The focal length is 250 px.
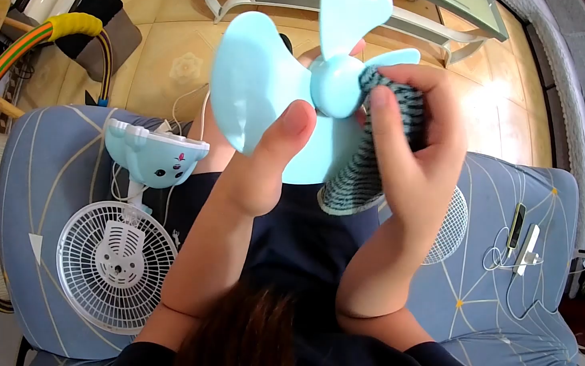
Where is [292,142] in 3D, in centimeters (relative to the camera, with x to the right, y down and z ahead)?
(0.0, -1.8, 11.0)

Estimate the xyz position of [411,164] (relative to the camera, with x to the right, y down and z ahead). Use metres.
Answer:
(0.073, -0.011, 0.139)

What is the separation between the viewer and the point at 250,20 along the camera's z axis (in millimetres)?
103

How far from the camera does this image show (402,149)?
139 mm

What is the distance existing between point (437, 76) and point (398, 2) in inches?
37.98

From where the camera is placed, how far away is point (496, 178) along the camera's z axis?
20.84 inches

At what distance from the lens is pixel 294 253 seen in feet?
1.234

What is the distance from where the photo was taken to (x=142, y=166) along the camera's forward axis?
0.273 metres

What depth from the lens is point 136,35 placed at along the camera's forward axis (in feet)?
2.348

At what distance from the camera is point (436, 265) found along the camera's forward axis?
50.5 cm

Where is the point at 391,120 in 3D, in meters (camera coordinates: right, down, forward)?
(0.060, -0.037, 0.136)

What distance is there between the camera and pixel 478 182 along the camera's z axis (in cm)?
51.5

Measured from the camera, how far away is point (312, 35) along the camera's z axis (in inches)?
35.79
